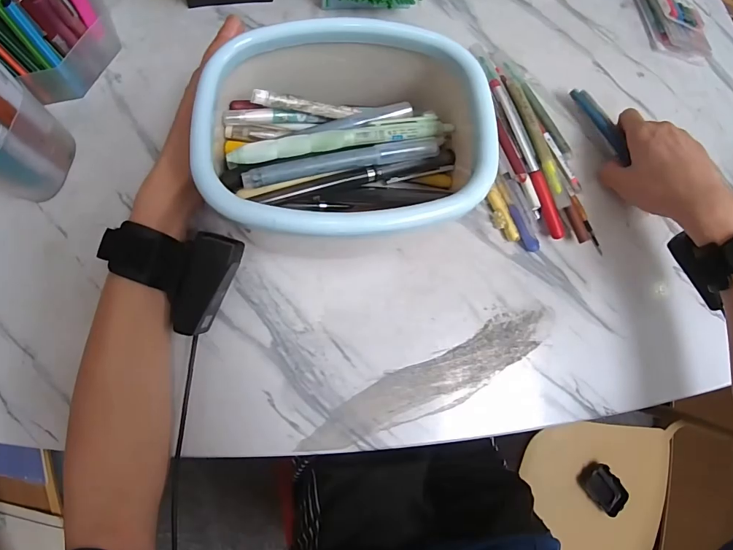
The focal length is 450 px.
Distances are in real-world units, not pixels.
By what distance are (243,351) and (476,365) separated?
0.572 ft

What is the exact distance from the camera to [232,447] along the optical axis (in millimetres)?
300

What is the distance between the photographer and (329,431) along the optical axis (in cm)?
31.3

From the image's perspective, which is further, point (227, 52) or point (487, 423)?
point (487, 423)

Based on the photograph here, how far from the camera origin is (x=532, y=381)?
33.1 centimetres

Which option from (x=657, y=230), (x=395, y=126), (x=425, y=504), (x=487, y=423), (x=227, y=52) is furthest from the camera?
(x=425, y=504)

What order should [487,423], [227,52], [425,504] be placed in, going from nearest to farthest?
[227,52] < [487,423] < [425,504]

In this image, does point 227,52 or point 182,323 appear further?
point 182,323

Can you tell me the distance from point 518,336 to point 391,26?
0.24 meters

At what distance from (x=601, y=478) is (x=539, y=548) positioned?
11.80 inches

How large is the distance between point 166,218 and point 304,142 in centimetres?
10.4

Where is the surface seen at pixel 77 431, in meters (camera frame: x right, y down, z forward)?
(-0.190, 0.098, 0.236)

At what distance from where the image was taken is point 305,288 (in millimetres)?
326

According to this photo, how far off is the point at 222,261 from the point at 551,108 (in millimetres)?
313

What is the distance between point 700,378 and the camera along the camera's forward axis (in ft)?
1.11

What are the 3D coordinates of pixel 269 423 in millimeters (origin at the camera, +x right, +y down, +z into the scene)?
(-71, 106, 308)

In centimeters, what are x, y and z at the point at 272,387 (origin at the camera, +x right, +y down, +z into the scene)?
(-6.8, 8.1, 31.3)

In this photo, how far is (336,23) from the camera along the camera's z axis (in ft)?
0.77

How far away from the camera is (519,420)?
32.7cm

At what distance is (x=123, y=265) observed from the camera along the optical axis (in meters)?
0.26

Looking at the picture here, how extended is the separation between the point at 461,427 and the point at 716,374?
10.88 inches

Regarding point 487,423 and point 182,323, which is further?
point 487,423

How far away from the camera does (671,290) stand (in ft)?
1.15
